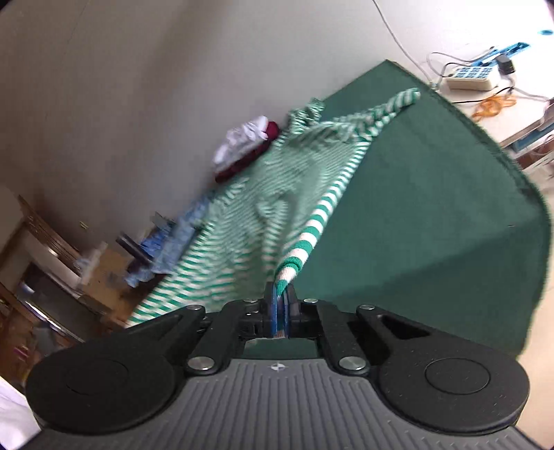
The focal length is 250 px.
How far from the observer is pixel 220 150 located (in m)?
0.929

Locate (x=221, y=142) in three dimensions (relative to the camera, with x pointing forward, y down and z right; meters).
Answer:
(1.038, -0.342, -0.233)

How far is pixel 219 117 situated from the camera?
95.6cm

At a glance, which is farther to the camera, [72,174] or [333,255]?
[72,174]

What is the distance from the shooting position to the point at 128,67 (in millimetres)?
823

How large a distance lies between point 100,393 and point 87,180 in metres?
1.893

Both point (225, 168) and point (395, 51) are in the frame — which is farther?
point (225, 168)

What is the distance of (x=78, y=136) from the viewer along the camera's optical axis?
113.3cm

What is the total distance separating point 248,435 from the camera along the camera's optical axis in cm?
3.4

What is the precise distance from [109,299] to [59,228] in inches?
56.53

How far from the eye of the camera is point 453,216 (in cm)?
22.2

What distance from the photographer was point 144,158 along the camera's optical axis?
1.171 metres

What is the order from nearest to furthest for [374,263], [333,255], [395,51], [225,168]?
[374,263], [333,255], [395,51], [225,168]

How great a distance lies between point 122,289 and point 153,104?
1.044 metres

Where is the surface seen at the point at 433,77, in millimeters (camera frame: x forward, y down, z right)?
(644, -492, 533)

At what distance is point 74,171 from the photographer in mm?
1362

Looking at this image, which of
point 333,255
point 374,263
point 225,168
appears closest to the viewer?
point 374,263

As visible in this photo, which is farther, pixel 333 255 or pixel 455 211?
pixel 333 255

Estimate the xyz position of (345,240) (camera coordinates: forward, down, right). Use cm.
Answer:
(33.1, 2.3, 9.1)

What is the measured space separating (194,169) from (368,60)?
895 millimetres

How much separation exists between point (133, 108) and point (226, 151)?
0.563 meters

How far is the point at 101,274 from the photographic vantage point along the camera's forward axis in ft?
4.036

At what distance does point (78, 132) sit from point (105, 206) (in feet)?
1.967
